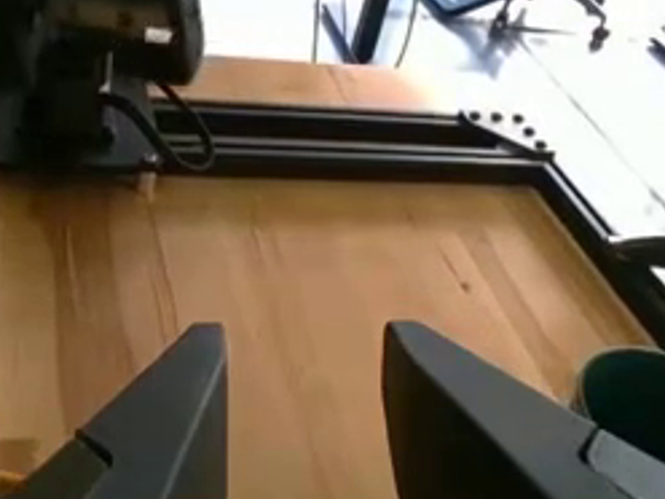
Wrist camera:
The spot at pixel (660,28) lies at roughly 355 centimeters from the camera.
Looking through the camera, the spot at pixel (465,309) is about 56 centimeters away.
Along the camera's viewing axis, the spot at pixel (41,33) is 29 centimeters out.
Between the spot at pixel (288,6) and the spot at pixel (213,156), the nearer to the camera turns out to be the spot at pixel (213,156).
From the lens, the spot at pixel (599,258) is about 63 centimeters away.
